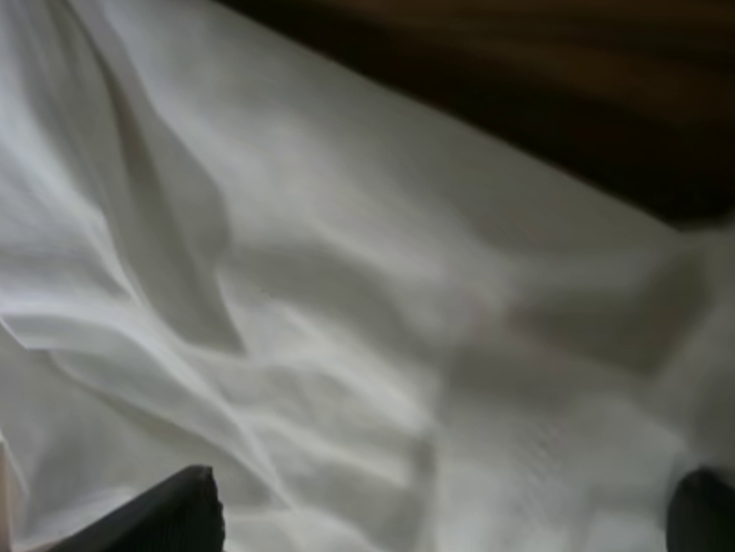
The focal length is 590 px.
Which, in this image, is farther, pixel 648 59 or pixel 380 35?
pixel 380 35

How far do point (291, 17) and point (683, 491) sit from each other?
0.402 ft

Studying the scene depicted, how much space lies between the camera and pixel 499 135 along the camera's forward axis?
11.5cm

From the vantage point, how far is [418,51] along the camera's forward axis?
11.9 cm

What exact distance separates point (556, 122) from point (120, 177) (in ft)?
0.364

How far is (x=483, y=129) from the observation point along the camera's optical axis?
117 mm

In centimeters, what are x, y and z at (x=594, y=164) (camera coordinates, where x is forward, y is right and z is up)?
(10.6, 4.3, 2.1)

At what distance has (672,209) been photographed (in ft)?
0.330

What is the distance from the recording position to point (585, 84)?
102 mm

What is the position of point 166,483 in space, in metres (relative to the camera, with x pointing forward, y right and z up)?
(0.087, -0.028, -0.030)

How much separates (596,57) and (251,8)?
3.17 inches

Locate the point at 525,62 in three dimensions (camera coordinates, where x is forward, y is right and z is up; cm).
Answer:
(10.7, 3.0, 4.0)

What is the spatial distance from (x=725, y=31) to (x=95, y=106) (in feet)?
0.472

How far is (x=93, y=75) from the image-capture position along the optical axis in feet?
0.520

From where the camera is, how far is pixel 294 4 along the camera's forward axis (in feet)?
0.435

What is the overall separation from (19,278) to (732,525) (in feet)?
0.622

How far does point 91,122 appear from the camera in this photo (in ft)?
0.524

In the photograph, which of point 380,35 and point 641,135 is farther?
point 380,35

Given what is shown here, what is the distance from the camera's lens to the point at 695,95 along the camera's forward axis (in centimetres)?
9.3
